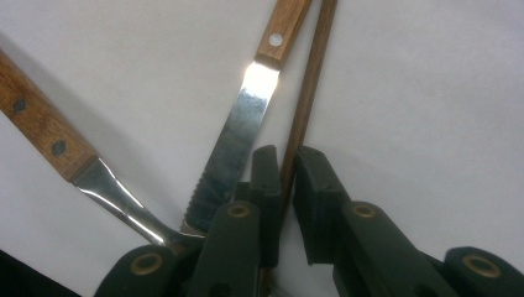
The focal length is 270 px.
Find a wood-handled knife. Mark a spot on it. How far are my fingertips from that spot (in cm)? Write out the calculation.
Where the fingertips would meet: at (282, 169), depth: about 11.2 cm
Wood-handled knife: at (224, 166), depth: about 11.2 cm
Forward = object depth - fingertip depth = 11.2 - 11.2 = 0.0 cm
Right of the fingertips: about -2.4 cm
Down from the fingertips: about -0.1 cm
Total distance = sqrt(forward^2 + right^2 + down^2) = sqrt(0.0^2 + (-2.4)^2 + (-0.1)^2) = 2.4 cm
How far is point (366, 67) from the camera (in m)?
0.124
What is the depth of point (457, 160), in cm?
11.5
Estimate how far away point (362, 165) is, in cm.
11.4
